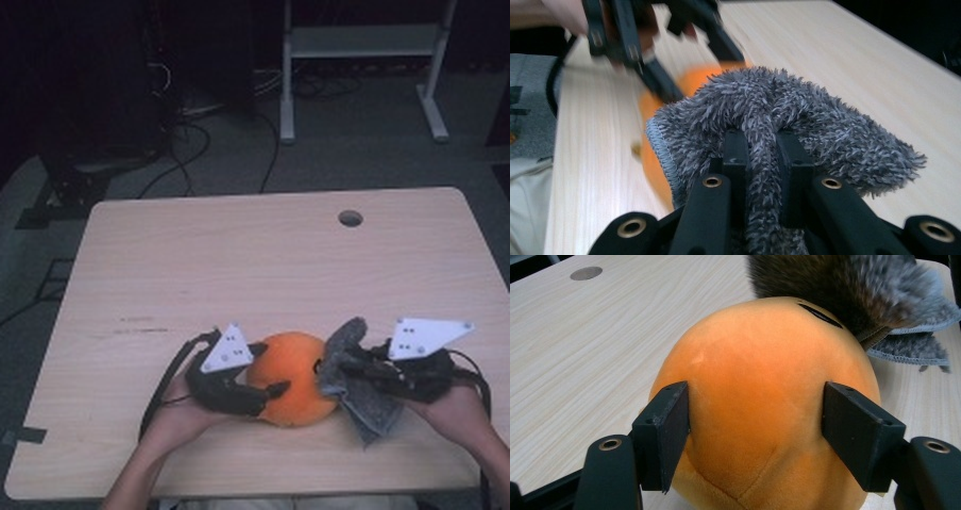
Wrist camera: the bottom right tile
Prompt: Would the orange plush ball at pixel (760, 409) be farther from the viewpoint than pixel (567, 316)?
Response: no

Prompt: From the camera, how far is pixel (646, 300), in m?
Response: 0.313 m

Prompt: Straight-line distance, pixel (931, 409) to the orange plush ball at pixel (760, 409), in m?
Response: 0.186 m

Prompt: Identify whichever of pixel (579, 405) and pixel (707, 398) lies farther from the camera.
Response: pixel (579, 405)

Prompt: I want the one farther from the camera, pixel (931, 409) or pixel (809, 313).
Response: pixel (931, 409)

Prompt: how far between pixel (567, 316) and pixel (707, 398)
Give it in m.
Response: 0.306 m

